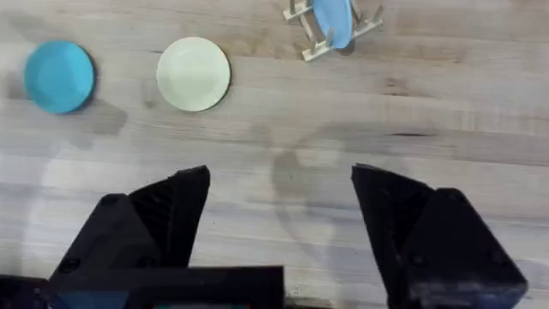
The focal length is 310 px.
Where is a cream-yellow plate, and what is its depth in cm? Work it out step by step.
Location: (193, 71)
Endpoints: (193, 37), (193, 111)
Span in the image = 111 - 37 = 74 px
Physical span ≈ 11.5 cm
Distance from the camera = focal length × physical span / span in the image = 310 × 11.5 / 74 = 48.2 cm
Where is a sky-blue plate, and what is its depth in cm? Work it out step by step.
Location: (60, 75)
Endpoints: (59, 40), (59, 112)
Span in the image = 112 - 40 = 72 px
Physical span ≈ 11.4 cm
Distance from the camera = focal length × physical span / span in the image = 310 × 11.4 / 72 = 49.1 cm
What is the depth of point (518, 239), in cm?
47.1
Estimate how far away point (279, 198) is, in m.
0.489
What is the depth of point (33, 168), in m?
0.510
